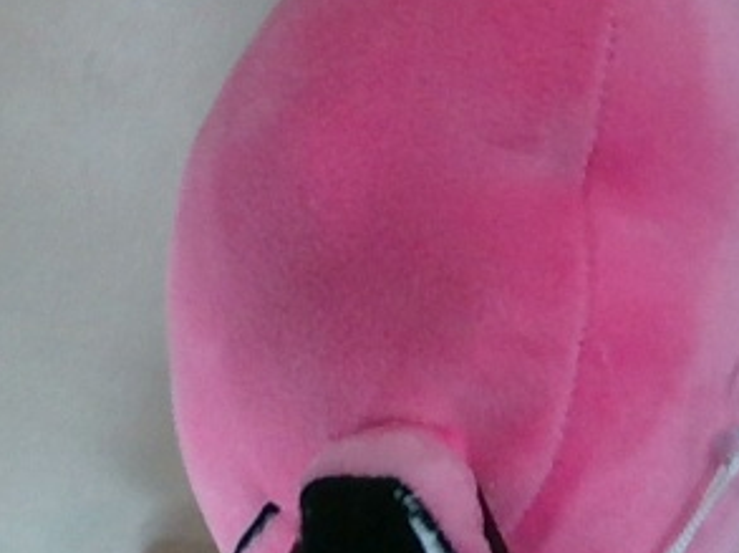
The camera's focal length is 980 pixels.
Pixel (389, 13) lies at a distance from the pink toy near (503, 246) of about 46 mm.
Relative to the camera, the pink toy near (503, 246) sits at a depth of 139 mm.
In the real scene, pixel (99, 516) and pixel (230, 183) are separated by 524 mm, point to point.
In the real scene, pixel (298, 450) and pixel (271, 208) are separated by 37 mm, point to point.
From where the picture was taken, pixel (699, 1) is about 163 mm away.
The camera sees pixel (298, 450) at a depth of 138 mm.
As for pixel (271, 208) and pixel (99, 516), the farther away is pixel (99, 516).
